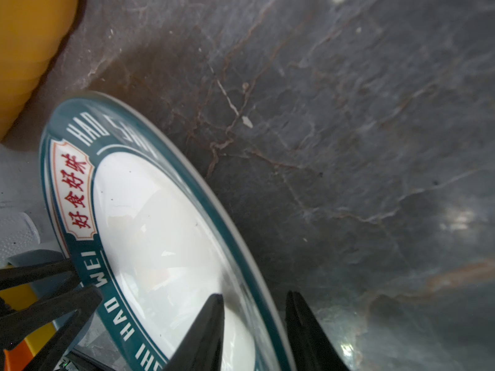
Question: Which way should the camera turn, left or right, for the plate at [149, 238] to leave the frame before whatever is at the centre of the current view does?
Answer: right

Question: If the camera rolled a half turn around its lens axis, which side of the image would the plate at [149, 238] be on, left or right?
Answer: right

Question: Suppose the image is mirrored across its vertical midline. Is the yellow plastic bin at [13, 31] then right or left of centre?
Answer: right

